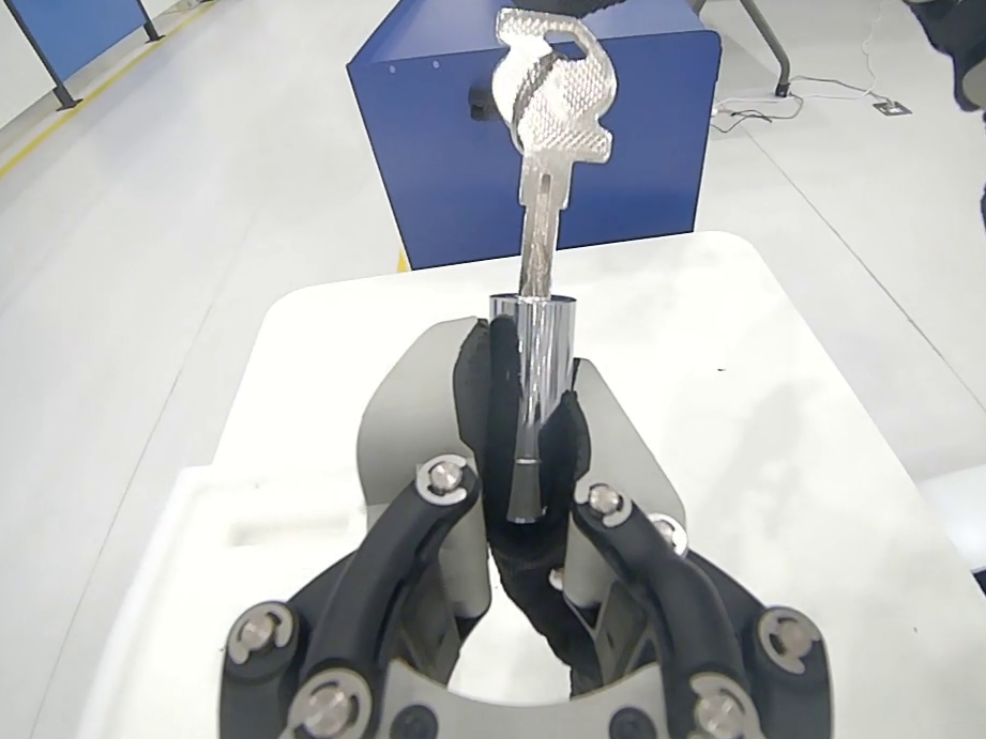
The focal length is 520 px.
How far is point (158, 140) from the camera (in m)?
2.629
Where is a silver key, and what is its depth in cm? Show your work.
Pixel: (550, 97)
Opposite edges: (540, 297), (558, 15)
Size in the image = √((558 − 540)² + (297 − 15)²) = 283 px
Physical size ≈ 6.3 cm
Depth = focal length × physical size / size in the image = 520 × 6.3 / 283 = 11.6 cm
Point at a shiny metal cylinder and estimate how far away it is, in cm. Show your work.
Pixel: (545, 321)
Opposite edges: (533, 297), (533, 521)
Size in the image = 521 − 297 = 224 px
Physical size ≈ 4.8 cm
Depth = focal length × physical size / size in the image = 520 × 4.8 / 224 = 11.1 cm
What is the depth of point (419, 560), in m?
0.077
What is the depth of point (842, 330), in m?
1.343
